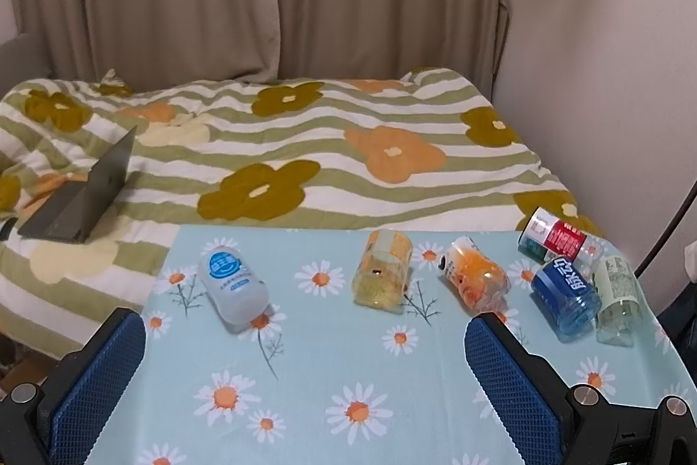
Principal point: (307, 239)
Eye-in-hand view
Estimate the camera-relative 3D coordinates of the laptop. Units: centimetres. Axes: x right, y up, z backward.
(-65.7, -5.2, -83.0)
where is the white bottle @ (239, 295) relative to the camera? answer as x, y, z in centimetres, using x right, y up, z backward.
(-7.2, -9.7, -39.0)
